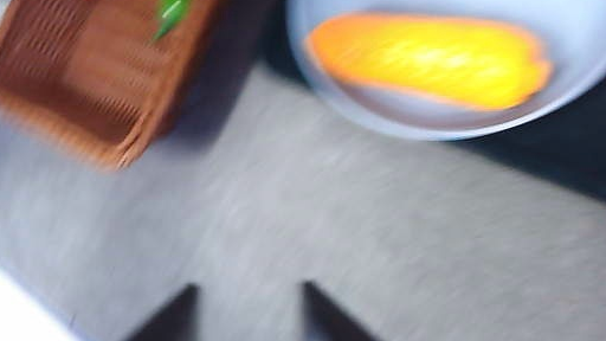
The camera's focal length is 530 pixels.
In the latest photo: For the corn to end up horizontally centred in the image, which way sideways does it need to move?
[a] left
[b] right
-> [a]
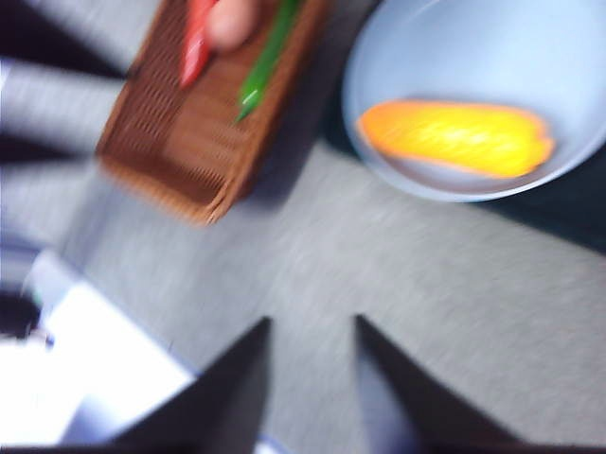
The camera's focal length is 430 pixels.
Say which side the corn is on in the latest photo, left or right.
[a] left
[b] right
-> [b]
